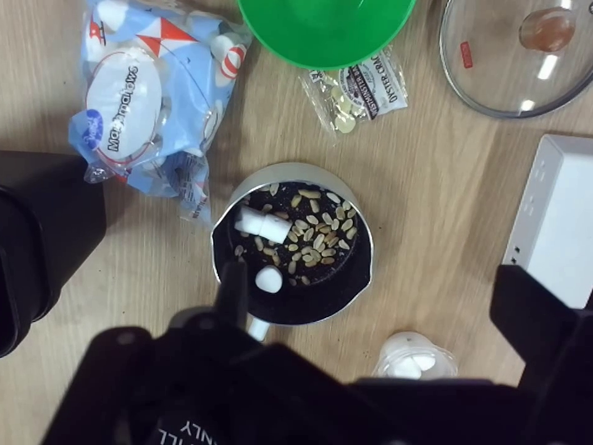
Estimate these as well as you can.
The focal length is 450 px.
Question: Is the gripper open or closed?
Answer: It looks open

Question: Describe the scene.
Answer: A camera looks down on a wooden surface with a small pot holding peanuts and white pieces that look like marshmallows. Around it are a blue marshmallow bag, a green bowl, an oyster cracker packet, a glass lid, a clear cup with white contents, a black container and a white box-like object. Dark gripper parts reach in from the bottom of the view.

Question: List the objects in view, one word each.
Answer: pot, peanuts, marshmallows, bag, bowl, packet, lid, cup, container, box, gripper

Question: If I'm looking through this camera, how far away is the point at (x=379, y=94)? [centimeters]
Answer: The depth at the point at (x=379, y=94) is 45.8 cm.

Question: Depth to the marshmallow bag at (x=159, y=93), please. [centimeters]
Answer: As far as I can tell, the marshmallow bag at (x=159, y=93) is 40.0 cm from the camera.

Question: nearer the camera? the point at (x=302, y=52) or the point at (x=365, y=415)
Answer: Comparing the point at (x=302, y=52) with the point at (x=365, y=415), the nearer to the camera is the point at (x=365, y=415).

